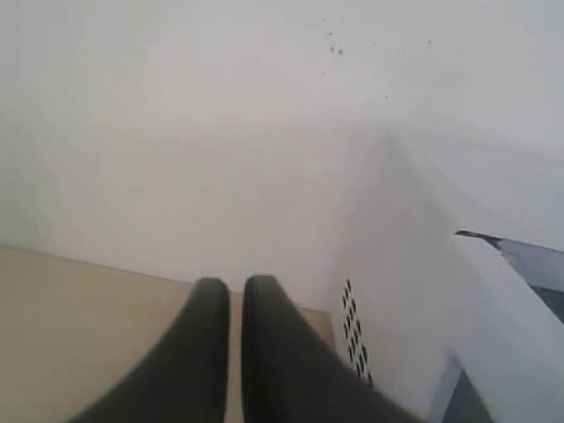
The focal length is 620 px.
What's the depth of the white wall seen at (155, 69) in this frame? (Unit: mm) Answer in JSON. -> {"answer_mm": 641}
Can you see whether the open door seen at (544, 345) or the point at (217, 319) is farther from the camera? Answer in JSON. -> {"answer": "open door seen at (544, 345)"}
What's the camera's distance to the point at (268, 261)? (Unit: mm) Answer in JSON. -> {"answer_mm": 725}
